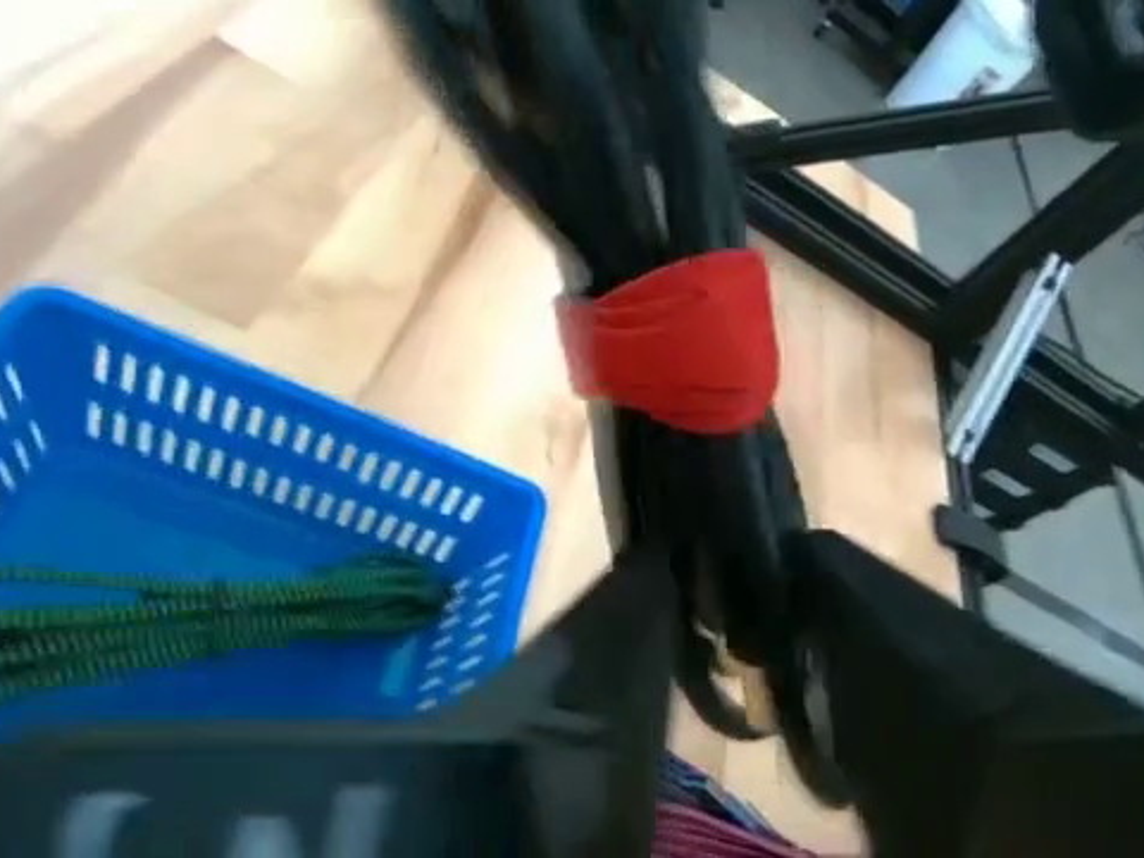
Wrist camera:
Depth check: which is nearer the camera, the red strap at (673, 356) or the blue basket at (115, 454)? Looks like the red strap.
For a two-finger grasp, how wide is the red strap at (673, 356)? Around 2.5 centimetres, I'd say.
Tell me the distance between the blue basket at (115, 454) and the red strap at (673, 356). Approximately 23.5 centimetres.
